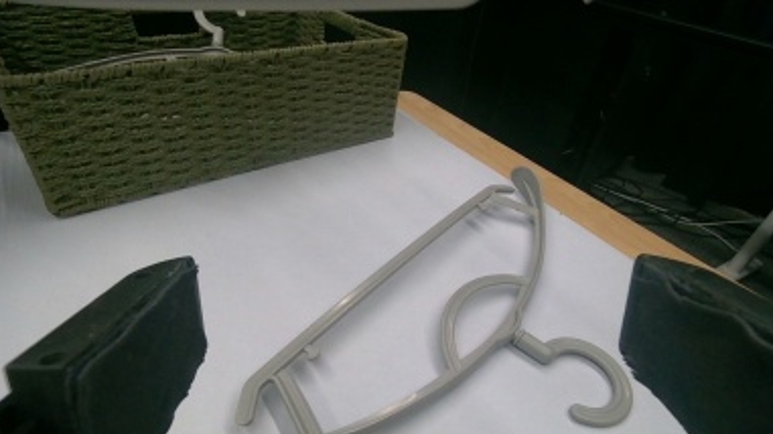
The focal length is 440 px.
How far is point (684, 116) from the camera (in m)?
1.745
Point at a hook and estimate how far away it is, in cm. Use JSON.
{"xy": [605, 416], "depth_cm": 27.7}
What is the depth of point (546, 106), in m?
1.571
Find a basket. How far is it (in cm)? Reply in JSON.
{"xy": [132, 130], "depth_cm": 37.8}
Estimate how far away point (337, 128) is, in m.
0.508
